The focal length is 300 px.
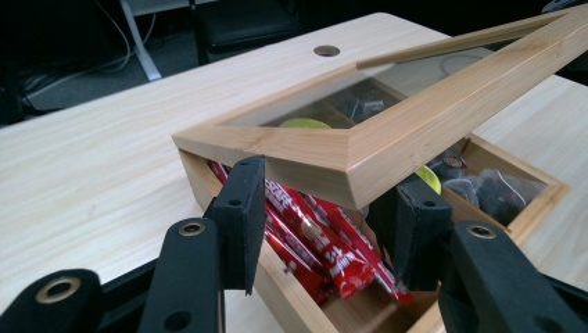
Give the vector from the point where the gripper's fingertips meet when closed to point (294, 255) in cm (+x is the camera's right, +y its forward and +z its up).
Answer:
(-0.9, 8.9, -5.2)

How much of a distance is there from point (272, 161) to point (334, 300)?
173 millimetres

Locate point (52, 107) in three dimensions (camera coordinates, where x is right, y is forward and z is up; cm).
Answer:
(-123.3, 152.0, 30.2)

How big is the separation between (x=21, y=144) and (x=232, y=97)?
0.274 meters

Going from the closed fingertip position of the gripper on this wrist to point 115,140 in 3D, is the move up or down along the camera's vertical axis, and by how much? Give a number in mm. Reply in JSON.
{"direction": "up", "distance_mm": 41}

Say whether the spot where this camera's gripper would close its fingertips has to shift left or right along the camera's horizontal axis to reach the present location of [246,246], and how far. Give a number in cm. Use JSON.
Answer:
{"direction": "left", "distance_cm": 2.1}

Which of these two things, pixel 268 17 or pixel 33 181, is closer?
pixel 33 181

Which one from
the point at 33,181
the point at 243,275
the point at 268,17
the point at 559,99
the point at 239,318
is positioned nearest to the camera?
the point at 243,275

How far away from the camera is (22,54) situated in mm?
1581

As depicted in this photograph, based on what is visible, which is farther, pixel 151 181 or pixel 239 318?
pixel 151 181

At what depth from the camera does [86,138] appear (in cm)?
38.9

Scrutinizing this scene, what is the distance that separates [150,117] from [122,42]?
183.3 centimetres

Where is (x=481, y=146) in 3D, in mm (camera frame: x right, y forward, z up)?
(168, 267, 18)

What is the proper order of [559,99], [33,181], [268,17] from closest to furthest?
[33,181] → [559,99] → [268,17]

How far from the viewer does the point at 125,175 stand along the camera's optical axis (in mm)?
342

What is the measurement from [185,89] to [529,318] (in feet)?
1.626

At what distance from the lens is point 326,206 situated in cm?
22.4

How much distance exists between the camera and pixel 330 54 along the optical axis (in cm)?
56.3

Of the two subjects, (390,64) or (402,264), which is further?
(390,64)

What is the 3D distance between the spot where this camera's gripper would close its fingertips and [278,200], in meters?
0.109

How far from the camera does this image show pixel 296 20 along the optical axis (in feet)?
3.991

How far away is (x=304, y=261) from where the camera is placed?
0.199 metres

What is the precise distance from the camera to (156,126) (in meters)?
0.405

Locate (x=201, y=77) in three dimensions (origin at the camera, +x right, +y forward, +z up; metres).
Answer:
(-0.153, 0.499, 0.149)

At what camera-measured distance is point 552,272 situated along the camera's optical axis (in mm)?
262

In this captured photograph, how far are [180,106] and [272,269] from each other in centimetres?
33.2

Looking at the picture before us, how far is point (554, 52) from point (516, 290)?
0.456ft
